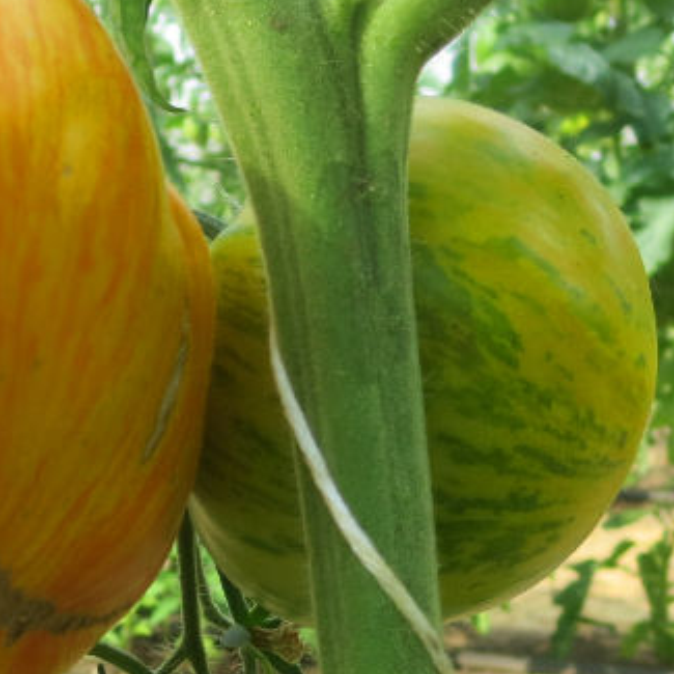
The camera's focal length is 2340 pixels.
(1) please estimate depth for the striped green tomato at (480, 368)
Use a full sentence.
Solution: Along the camera's viewing axis, the striped green tomato at (480, 368) is 29 centimetres out.
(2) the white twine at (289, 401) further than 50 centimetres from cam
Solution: No.
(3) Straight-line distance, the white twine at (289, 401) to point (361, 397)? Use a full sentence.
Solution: Point (361, 397) lies at a distance from the white twine at (289, 401) of about 1 centimetre.
